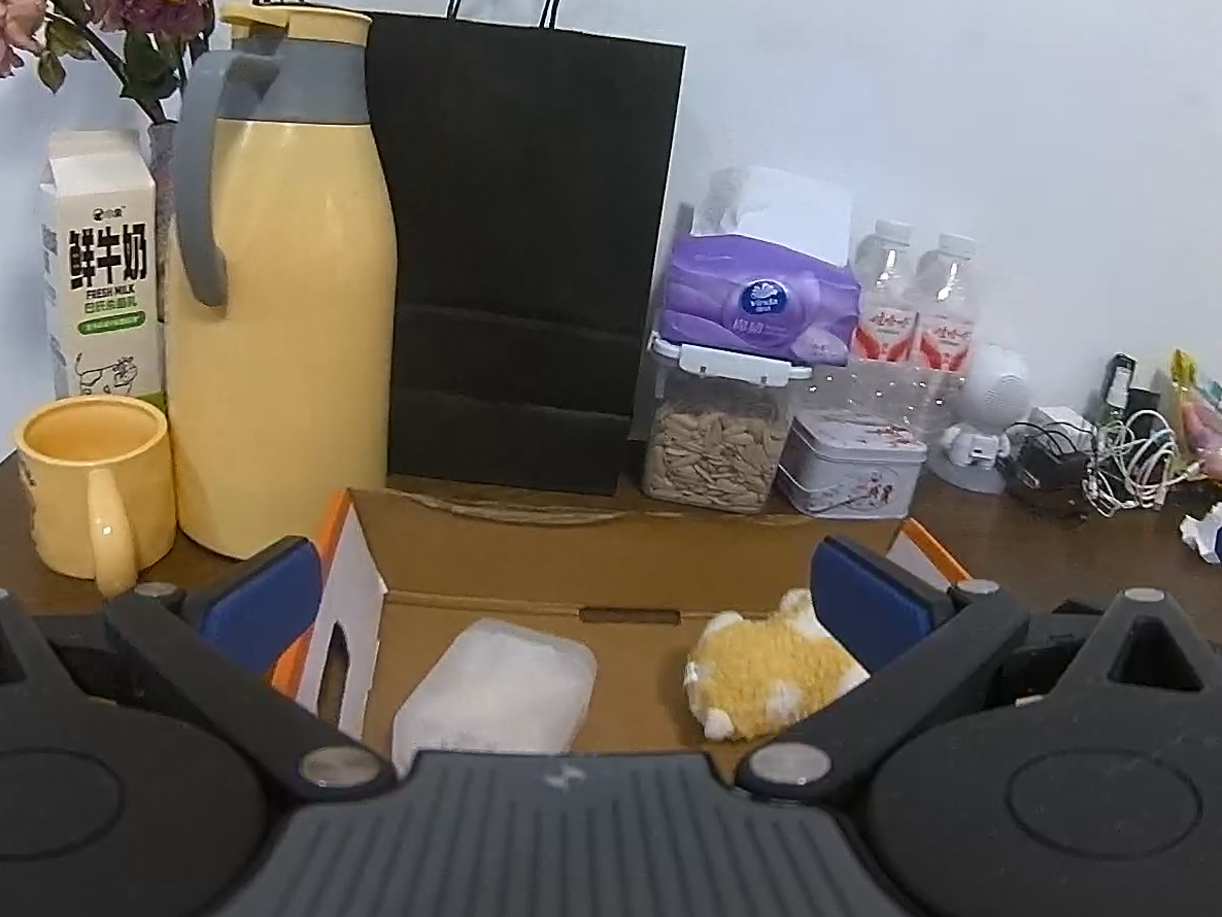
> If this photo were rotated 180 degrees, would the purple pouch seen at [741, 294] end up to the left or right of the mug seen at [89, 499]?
Left.
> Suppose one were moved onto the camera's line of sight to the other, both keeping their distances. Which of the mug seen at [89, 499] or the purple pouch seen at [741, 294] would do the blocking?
The mug.
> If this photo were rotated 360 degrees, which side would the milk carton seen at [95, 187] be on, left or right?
Left.
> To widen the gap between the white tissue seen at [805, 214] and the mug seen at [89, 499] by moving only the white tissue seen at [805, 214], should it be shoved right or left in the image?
Right.
